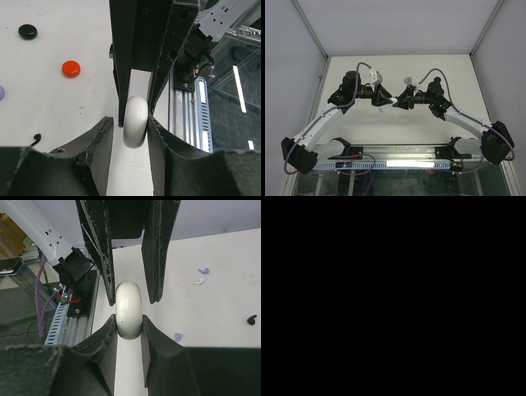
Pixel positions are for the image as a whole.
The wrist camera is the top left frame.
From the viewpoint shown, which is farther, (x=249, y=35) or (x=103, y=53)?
(x=249, y=35)

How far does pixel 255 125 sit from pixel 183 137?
0.869ft

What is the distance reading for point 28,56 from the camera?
1.497ft

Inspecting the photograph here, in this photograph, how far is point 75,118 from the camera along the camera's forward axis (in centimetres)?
40.4

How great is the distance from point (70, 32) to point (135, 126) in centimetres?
49.5

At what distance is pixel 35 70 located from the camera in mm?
441

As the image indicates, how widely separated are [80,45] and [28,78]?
0.592 feet

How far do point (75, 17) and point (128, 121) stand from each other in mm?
546

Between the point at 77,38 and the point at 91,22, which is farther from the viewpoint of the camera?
the point at 91,22

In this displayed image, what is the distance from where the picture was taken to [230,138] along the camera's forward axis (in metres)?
0.476

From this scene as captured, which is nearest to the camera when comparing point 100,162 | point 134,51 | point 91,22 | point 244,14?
point 100,162

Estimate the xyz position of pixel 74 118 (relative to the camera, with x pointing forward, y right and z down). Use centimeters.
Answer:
(40.3, -13.9, 5.1)

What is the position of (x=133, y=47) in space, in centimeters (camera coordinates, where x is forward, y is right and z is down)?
(17.5, 0.3, -5.4)

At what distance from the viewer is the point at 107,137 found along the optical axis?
0.387 ft

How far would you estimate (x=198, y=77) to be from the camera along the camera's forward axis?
53.1 cm

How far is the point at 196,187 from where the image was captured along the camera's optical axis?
0.044m

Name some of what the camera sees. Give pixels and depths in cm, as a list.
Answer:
- red case (71, 68): 44.7 cm
- black case (27, 31): 47.4 cm

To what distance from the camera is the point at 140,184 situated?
36.7cm
